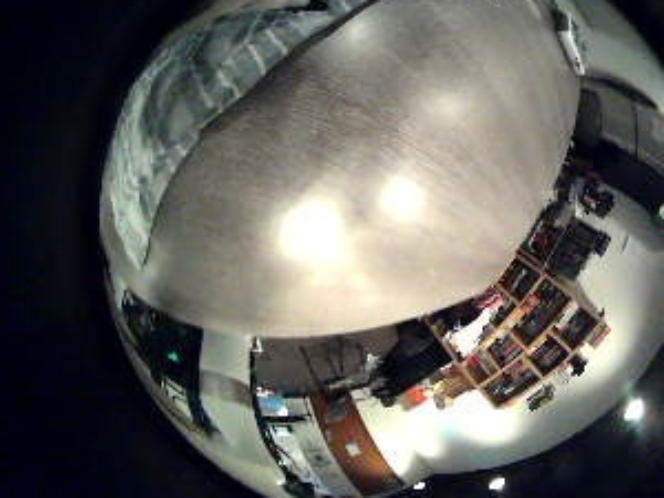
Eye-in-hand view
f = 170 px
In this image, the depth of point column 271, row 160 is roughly 10.3 cm.
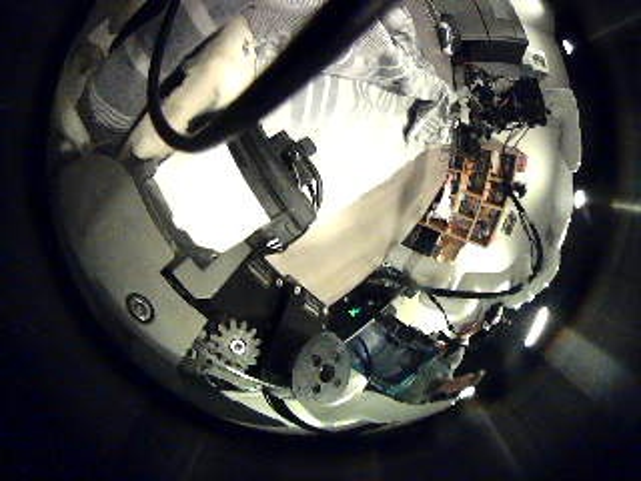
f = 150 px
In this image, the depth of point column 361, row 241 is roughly 27.8 cm.
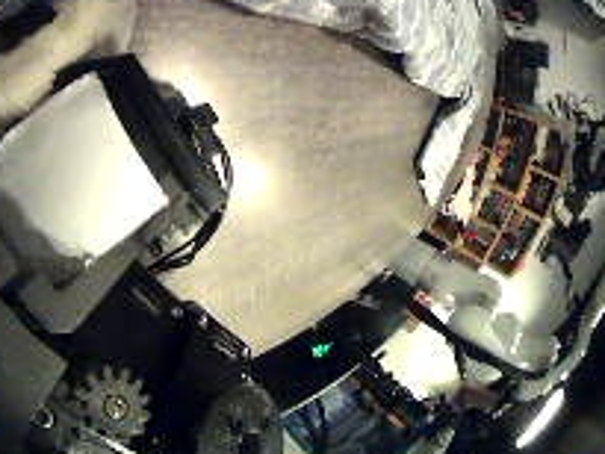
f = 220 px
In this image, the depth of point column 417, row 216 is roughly 33.5 cm.
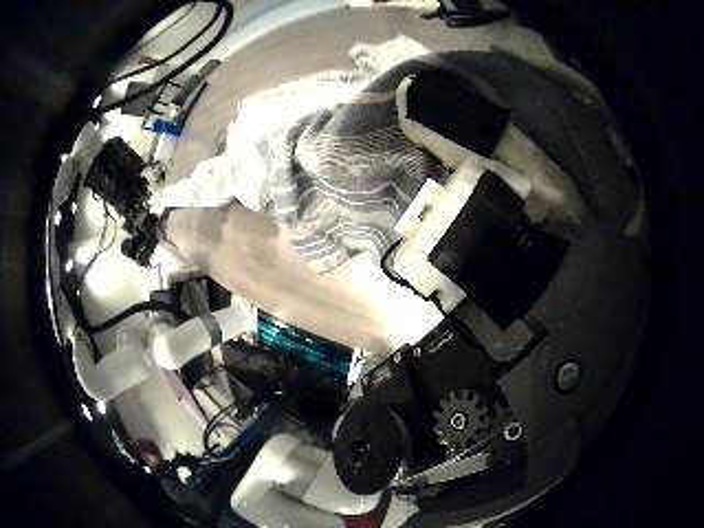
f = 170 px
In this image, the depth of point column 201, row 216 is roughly 41.2 cm.
